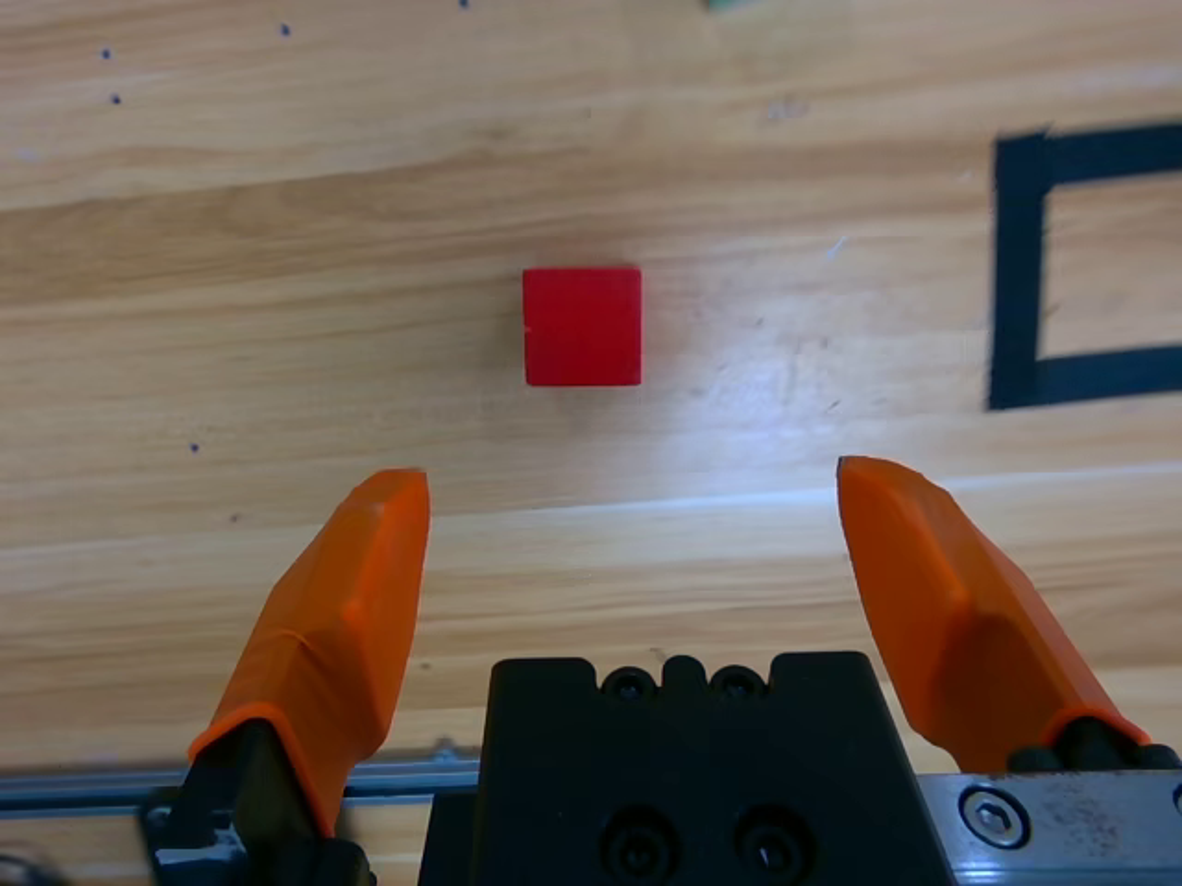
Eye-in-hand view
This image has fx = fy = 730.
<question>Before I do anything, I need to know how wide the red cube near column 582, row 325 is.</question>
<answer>Around 0.039 meters</answer>
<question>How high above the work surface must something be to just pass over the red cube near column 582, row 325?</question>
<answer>Around 0.041 meters</answer>
